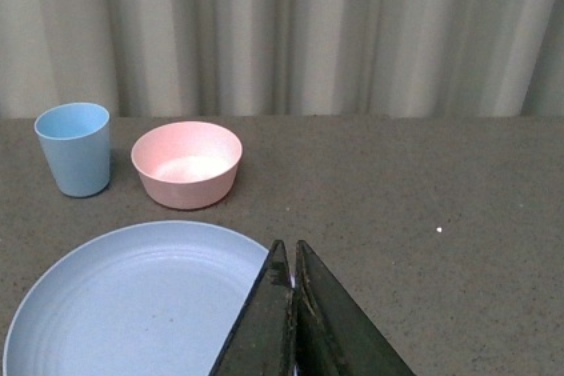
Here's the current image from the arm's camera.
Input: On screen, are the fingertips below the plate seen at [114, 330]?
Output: No
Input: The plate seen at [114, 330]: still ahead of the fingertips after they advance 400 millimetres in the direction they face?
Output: No
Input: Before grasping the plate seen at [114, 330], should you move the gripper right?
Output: No
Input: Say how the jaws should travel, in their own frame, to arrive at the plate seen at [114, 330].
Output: Left 101 millimetres, down 270 millimetres, forward 206 millimetres
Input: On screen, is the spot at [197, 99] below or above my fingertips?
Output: Above
